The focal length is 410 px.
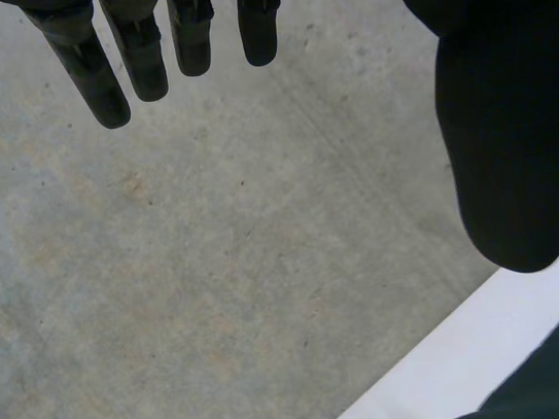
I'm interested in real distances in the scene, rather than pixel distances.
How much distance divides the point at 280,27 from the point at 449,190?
1.070ft

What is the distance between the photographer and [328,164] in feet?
1.812

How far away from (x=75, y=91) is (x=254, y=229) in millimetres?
299

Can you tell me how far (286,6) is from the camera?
22.24 inches

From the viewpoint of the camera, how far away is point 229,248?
53.2 centimetres

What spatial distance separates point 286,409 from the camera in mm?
523

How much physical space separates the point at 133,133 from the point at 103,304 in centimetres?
22.6

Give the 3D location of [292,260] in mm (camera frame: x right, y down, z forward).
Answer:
(17, 69, 538)

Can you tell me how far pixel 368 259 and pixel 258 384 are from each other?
0.219 m

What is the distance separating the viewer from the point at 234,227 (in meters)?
0.535

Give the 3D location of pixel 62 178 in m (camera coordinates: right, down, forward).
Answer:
(-0.283, -0.040, 0.518)

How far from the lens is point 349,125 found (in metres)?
0.559

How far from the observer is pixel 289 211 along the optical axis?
1.781ft

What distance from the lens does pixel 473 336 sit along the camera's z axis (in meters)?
0.478

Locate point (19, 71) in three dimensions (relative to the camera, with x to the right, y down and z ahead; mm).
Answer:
(-342, -181, 522)

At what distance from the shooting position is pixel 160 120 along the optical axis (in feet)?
1.755

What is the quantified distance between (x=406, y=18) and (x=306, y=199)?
0.298 m

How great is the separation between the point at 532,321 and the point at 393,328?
16.5 cm
